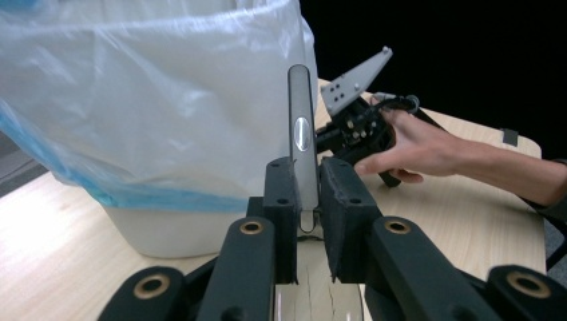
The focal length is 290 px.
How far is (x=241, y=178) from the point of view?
0.221m

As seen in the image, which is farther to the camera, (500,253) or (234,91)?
(500,253)

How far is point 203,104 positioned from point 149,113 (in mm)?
33

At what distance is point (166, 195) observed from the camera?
0.760 feet

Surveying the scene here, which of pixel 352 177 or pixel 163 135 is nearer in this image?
pixel 352 177

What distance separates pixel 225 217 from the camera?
0.893 feet

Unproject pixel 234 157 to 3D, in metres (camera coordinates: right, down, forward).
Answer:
(-0.034, -0.002, 0.209)

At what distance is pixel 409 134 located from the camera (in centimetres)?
32.0

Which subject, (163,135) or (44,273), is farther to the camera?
(44,273)

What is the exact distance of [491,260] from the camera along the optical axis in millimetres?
321

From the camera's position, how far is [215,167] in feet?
0.680

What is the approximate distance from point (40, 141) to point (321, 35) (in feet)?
3.426

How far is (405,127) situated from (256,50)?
0.214 m

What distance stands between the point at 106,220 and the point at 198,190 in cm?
20.1

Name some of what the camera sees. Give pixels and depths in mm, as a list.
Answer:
- utensil (301, 134): 120 mm

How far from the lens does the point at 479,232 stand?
349 mm

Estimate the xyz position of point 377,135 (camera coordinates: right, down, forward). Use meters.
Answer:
(0.102, -0.026, 0.308)

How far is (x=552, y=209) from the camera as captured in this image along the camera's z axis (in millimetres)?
314
